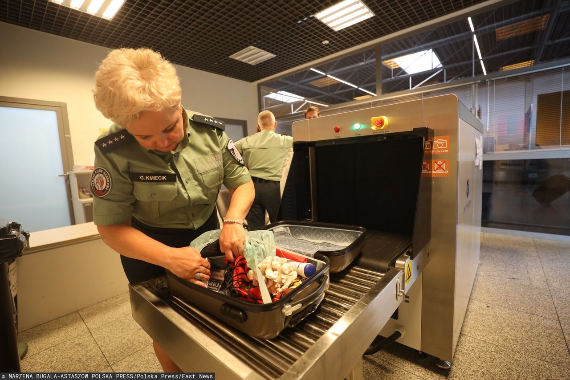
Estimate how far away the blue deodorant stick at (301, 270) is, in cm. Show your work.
Edges: (288, 263), (315, 266)
Real span: about 6.7 cm
Span in the image = sqrt((315 - 288)^2 + (266 - 263)^2) = 27 px
Focal length: about 270 px
Distance from the camera = focal length * real span / span in the image = 270 * 6.7 / 27 = 67.0 cm
